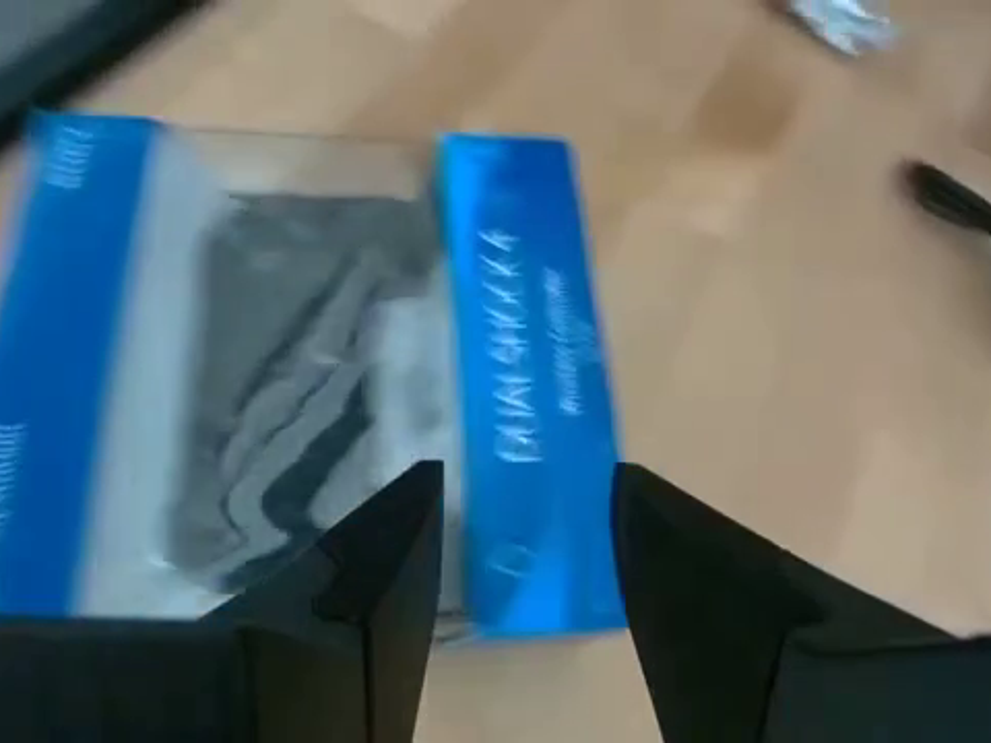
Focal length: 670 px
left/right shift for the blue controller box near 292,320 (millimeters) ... 68 left
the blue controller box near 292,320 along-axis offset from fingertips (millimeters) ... 117
